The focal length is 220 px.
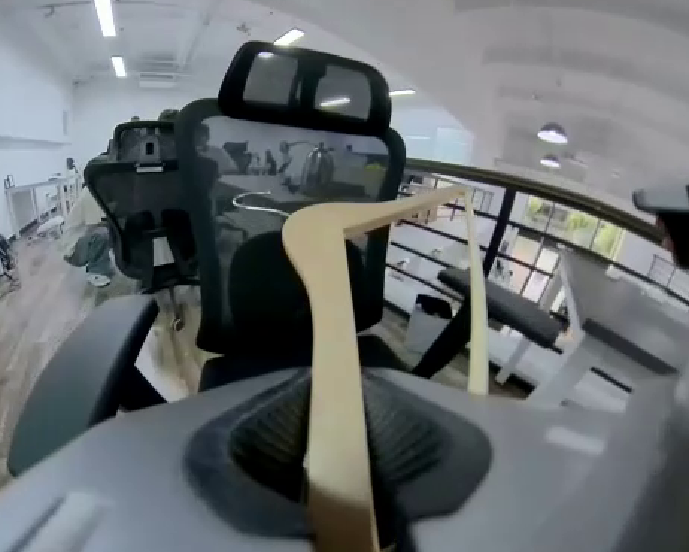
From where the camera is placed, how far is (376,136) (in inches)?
19.08

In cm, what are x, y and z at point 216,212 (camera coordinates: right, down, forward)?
(-24.4, -11.9, 38.0)

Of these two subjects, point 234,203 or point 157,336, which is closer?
point 234,203

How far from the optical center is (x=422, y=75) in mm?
2234

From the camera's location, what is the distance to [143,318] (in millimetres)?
224

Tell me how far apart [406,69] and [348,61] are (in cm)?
280.5

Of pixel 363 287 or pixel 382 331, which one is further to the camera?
pixel 382 331

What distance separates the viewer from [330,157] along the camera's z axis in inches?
17.90

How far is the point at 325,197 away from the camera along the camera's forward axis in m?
0.481

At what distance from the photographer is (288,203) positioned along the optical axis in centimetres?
44.4

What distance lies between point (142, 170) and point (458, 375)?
1.690 meters

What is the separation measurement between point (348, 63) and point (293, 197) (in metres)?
0.326

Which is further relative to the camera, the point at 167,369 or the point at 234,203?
the point at 167,369

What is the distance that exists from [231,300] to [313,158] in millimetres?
356

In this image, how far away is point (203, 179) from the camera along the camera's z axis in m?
0.348

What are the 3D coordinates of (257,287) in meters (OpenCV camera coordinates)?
(-0.191, 0.026, 0.471)

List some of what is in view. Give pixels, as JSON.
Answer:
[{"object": "wooden hanger", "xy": [330, 367]}]

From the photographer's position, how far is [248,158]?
37.5cm
